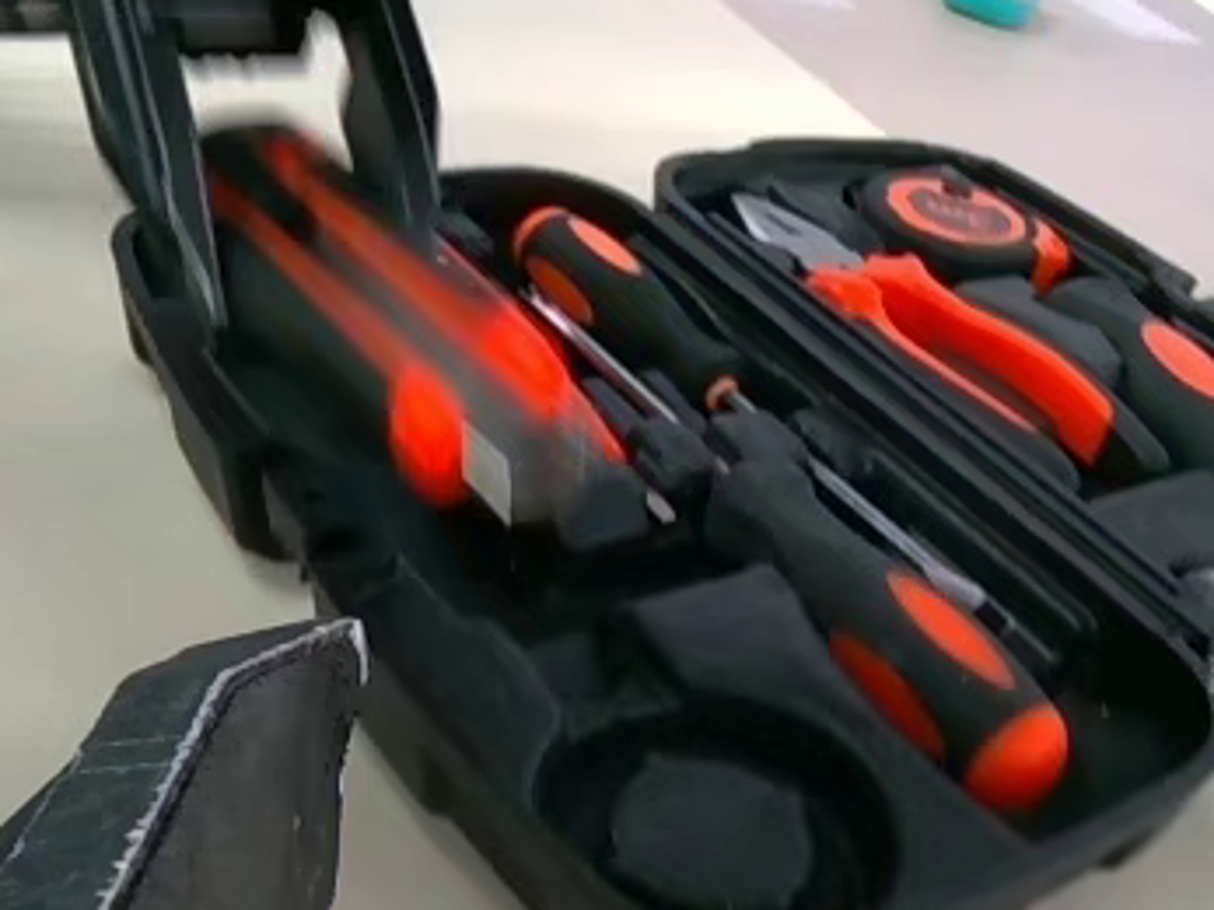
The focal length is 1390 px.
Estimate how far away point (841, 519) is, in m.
0.303
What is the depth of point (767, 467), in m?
0.288
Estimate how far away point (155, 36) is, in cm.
26.3
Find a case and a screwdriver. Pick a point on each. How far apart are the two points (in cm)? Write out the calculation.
Case: at (613, 694), depth ≈ 24.5 cm
Screwdriver: at (914, 652), depth ≈ 24.8 cm
Offset in the image plane ≈ 5.4 cm
Depth offset = 24.8 - 24.5 = 0.3 cm
Distance = sqrt(offset in the image plane^2 + depth offset^2) = sqrt(5.4^2 + 0.3^2) = 5.4 cm
